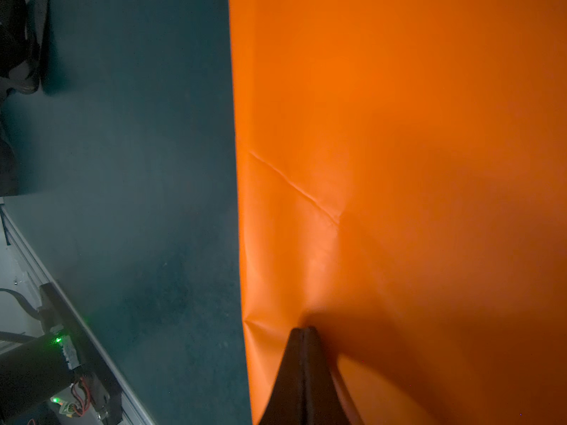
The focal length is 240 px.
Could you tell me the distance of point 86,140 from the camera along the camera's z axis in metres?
0.19

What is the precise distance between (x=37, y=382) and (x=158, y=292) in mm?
198

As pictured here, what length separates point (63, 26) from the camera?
0.18 metres

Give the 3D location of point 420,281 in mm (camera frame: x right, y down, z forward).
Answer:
(38, 18, 64)

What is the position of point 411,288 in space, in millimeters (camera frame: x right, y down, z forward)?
(37, 20, 66)

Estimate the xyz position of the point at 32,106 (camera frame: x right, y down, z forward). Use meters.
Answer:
(-0.247, -0.099, 0.252)

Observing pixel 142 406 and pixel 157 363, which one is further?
pixel 142 406

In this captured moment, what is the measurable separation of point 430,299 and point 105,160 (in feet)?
0.69

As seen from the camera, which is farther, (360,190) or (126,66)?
(126,66)

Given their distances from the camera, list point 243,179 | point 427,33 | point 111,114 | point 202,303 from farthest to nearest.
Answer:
point 111,114 → point 202,303 → point 243,179 → point 427,33

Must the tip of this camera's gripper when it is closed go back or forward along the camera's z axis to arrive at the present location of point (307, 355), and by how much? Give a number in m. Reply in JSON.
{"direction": "back", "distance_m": 0.018}

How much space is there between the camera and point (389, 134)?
0.06 meters

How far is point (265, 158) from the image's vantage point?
0.09 metres

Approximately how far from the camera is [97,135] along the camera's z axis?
17.7 centimetres

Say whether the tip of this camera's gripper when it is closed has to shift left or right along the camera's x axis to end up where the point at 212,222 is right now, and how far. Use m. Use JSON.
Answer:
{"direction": "left", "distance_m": 0.040}

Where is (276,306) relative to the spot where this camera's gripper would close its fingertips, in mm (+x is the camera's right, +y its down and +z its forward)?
(-8, -12, 3)

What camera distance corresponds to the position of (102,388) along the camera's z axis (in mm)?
253

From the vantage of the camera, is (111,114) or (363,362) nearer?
(363,362)

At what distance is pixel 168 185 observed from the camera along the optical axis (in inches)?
5.38

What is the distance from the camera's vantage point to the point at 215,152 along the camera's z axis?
10.9 cm

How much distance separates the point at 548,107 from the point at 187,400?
226 millimetres

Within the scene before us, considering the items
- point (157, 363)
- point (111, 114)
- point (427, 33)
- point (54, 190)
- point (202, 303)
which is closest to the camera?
point (427, 33)

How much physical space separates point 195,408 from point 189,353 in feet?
0.14

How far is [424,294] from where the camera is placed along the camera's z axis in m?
0.06

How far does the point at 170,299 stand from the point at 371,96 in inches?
6.27

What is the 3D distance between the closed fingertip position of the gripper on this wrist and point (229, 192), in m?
0.07

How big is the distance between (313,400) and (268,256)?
4.7 centimetres
